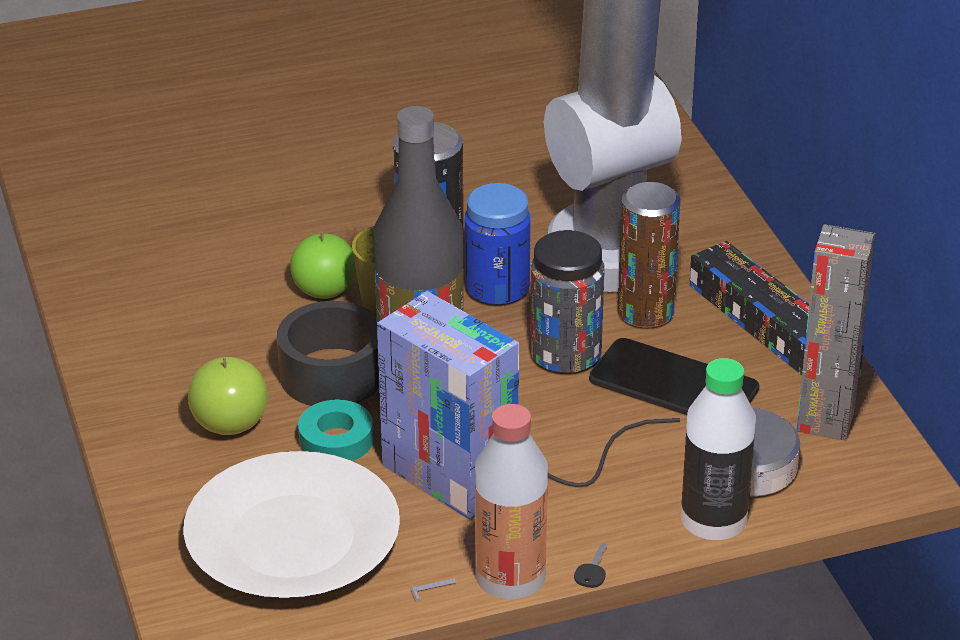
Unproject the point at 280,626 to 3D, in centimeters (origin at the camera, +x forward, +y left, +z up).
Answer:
(192.1, 16.0, -24.6)

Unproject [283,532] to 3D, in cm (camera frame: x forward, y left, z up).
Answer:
(200.3, 16.4, -17.8)

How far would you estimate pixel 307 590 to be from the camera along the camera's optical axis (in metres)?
1.929

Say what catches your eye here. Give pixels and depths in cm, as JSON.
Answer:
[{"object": "bottle", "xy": [718, 455], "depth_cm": 194.3}]

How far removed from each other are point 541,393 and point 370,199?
34.8 centimetres

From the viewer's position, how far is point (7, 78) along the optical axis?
8.468ft

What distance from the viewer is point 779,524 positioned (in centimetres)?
201.5

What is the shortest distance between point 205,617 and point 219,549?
7.1 cm

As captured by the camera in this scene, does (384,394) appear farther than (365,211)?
No

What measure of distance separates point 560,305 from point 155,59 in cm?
70.2

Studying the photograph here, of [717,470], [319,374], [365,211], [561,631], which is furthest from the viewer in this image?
[561,631]

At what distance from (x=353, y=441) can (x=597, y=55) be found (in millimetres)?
408

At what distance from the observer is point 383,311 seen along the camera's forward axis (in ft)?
6.756

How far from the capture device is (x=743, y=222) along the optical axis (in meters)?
2.363

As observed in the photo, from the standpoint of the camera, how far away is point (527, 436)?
1873 mm

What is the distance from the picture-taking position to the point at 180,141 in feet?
8.143

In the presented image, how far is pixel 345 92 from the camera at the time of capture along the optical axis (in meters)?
2.556

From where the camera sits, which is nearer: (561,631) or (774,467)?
(774,467)
